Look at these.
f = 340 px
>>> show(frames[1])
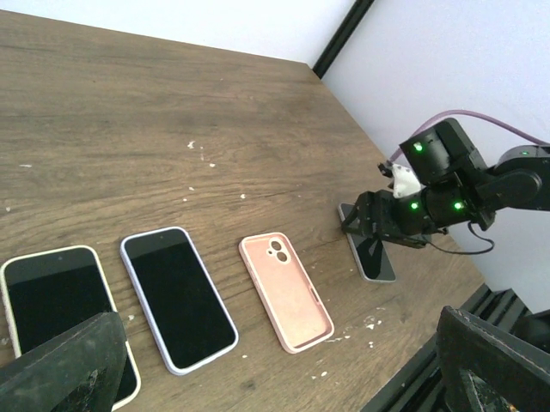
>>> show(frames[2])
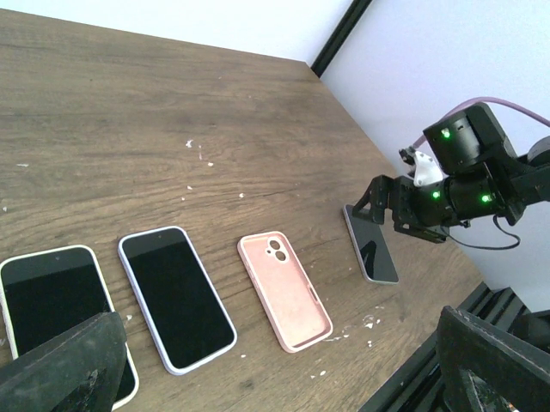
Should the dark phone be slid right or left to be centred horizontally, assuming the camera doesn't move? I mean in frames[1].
left
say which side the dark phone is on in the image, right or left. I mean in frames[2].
right
